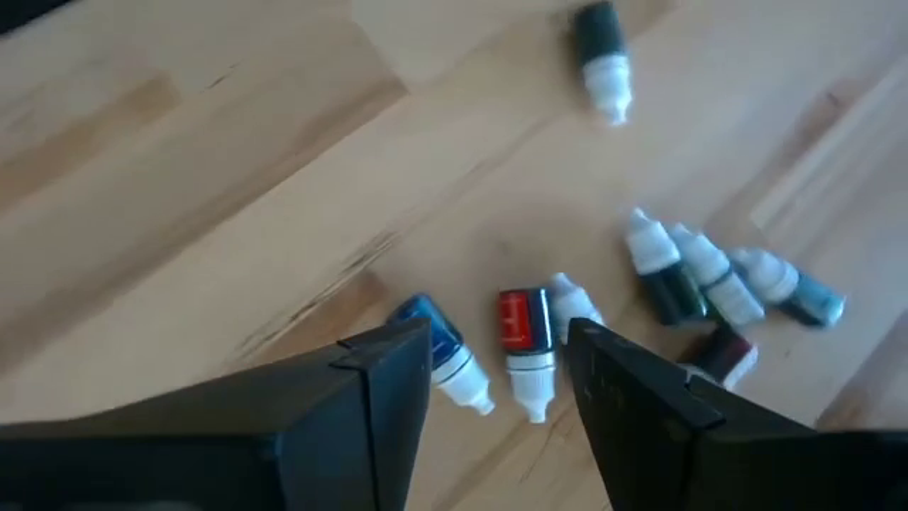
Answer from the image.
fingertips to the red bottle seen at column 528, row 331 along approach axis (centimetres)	5.1
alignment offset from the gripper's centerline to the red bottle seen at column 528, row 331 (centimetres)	right 1.3, then down 2.8
